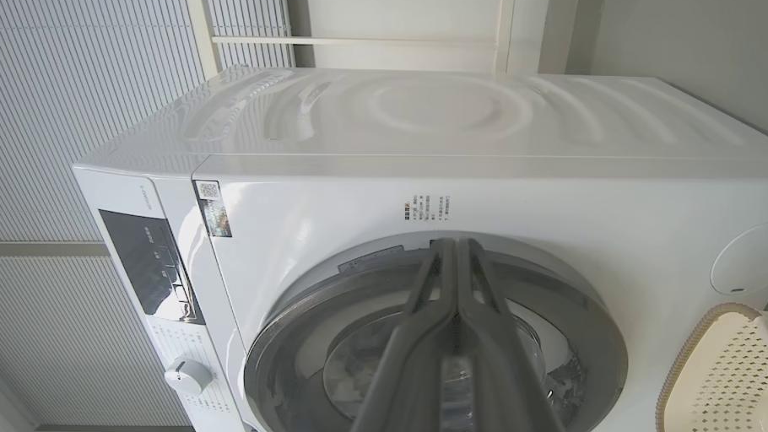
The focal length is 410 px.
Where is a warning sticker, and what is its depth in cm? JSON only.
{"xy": [424, 207], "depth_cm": 40.4}
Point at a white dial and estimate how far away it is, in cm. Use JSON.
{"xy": [188, 375], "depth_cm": 52.1}
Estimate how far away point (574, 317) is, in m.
0.421
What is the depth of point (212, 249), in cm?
42.9
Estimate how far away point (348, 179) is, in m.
0.389
